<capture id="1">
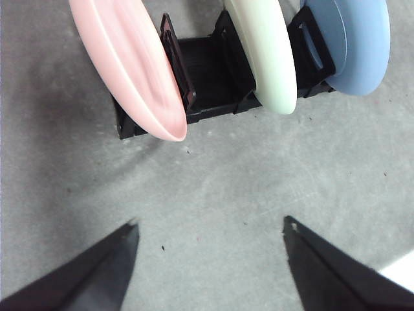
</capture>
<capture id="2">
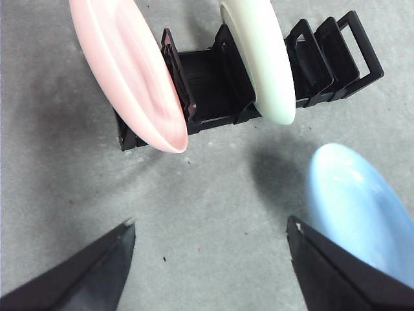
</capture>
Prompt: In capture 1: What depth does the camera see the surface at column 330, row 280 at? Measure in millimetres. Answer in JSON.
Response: {"estimate_mm": 82}

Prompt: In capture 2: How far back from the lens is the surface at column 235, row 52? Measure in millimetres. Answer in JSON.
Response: {"estimate_mm": 376}

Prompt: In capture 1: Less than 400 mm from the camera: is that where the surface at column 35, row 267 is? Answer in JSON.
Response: {"estimate": true}

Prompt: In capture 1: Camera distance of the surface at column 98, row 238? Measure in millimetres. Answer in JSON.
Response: {"estimate_mm": 325}

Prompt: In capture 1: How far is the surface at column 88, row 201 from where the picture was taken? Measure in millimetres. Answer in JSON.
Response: {"estimate_mm": 331}

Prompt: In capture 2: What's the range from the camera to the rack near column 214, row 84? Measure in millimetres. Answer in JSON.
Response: {"estimate_mm": 426}

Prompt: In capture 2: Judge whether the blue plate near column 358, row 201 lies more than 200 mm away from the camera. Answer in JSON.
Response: {"estimate": true}

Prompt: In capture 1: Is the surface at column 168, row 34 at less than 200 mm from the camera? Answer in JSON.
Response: {"estimate": false}

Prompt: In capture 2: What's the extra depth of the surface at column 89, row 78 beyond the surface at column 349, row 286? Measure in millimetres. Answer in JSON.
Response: {"estimate_mm": 300}

